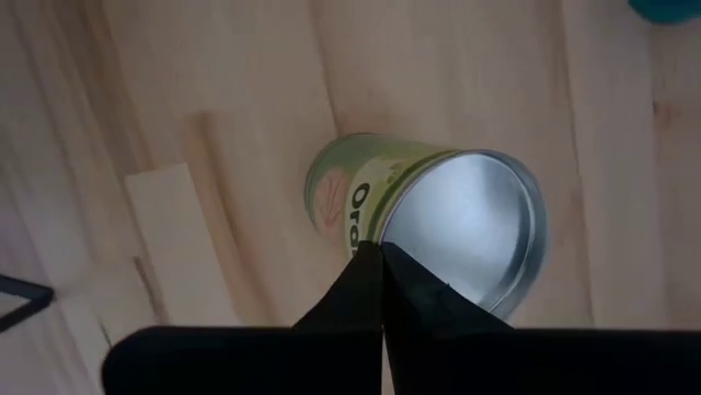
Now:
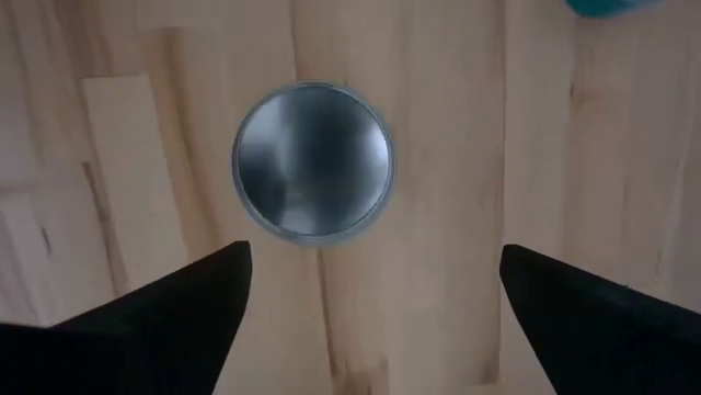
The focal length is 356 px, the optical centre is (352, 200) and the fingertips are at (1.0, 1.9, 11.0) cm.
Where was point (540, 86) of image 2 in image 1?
[614, 108]
